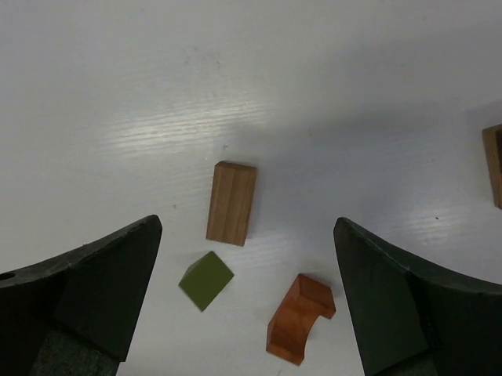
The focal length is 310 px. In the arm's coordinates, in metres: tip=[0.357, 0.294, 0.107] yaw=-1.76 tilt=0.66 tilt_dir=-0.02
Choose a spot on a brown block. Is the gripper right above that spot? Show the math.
Brown block: at (234, 179)
Going straight down, the gripper lands at: (266, 184)
Offset right in the image ~ -0.022 m
Offset up in the image ~ 0.006 m
Image right, in the arm's axes = (cos(yaw), sin(yaw)) = (cos(-1.76), sin(-1.76)) = (-0.188, -0.982)
Image up, in the arm's axes = (-sin(yaw), cos(yaw)) = (0.982, -0.188)
Move = offset right * image right + offset up * image up = -0.022 * (-0.188, -0.982) + 0.006 * (0.982, -0.188) = (0.010, 0.020) m
Goal = tip + move = (0.357, 0.294) + (0.010, 0.020) = (0.367, 0.314) m
Length of the move = sqrt(0.010**2 + 0.020**2) = 0.022 m
Lined up (within 0.02 m)? 0.022 >= 0.02, so no
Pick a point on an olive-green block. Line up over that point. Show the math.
Olive-green block: at (206, 277)
Going straight down, the gripper lands at: (266, 184)
Offset right in the image ~ -0.046 m
Offset up in the image ~ -0.075 m
Image right, in the arm's axes = (cos(yaw), sin(yaw)) = (cos(-1.76), sin(-1.76)) = (-0.188, -0.982)
Image up, in the arm's axes = (-sin(yaw), cos(yaw)) = (0.982, -0.188)
Move = offset right * image right + offset up * image up = -0.046 * (-0.188, -0.982) + (-0.075) * (0.982, -0.188) = (-0.065, 0.059) m
Goal = tip + move = (0.357, 0.294) + (-0.065, 0.059) = (0.292, 0.353) m
Length of the move = sqrt((-0.065)**2 + 0.059**2) = 0.088 m
Lined up before moving (within 0.02 m)? 0.088 >= 0.02, so no
